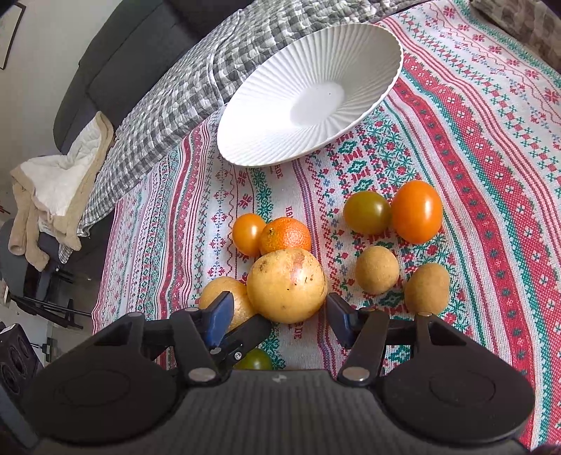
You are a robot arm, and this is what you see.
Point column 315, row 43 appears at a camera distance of 252 mm.
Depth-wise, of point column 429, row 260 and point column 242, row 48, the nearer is point column 429, row 260.
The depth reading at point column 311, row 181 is 217 mm.
